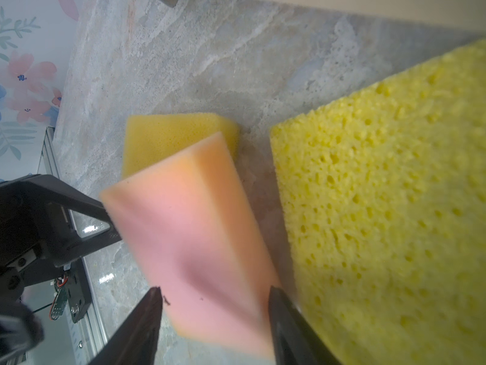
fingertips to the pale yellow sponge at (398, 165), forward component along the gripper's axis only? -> Around 0.3 in to go.
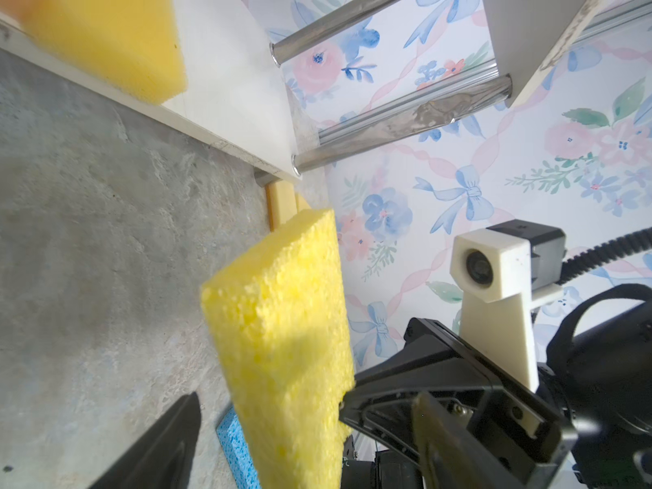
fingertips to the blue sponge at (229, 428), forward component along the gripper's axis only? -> Around 3.8 in to go.
